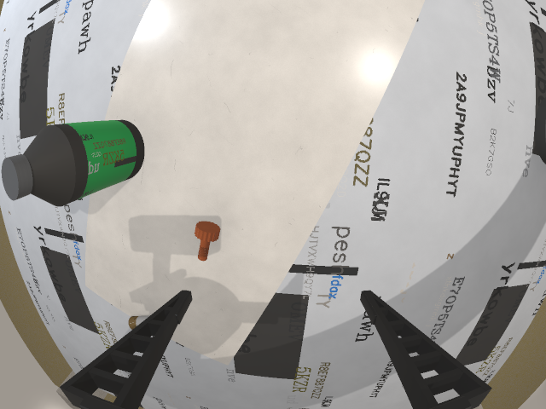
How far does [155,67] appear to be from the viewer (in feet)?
0.675

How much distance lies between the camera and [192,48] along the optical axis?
0.198m

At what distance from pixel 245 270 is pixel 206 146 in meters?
0.132

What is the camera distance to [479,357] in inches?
10.99

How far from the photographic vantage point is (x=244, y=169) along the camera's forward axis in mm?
228

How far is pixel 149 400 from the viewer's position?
16.10 inches

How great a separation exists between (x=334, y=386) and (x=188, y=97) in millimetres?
429

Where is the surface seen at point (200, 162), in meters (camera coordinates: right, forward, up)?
(-0.069, 0.230, 0.040)

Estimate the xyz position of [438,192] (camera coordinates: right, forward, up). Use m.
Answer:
(0.162, 0.214, 0.012)

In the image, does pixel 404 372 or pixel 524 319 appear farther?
pixel 524 319

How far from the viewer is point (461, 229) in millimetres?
221

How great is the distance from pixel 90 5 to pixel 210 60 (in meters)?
0.200

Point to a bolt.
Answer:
[206,236]

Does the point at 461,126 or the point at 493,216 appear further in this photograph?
the point at 493,216

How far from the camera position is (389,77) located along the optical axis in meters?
0.188

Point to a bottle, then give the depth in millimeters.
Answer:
(74, 161), 141 millimeters

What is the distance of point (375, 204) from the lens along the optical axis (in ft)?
0.738

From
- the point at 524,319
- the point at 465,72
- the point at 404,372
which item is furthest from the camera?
the point at 524,319

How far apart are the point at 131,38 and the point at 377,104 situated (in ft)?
0.832
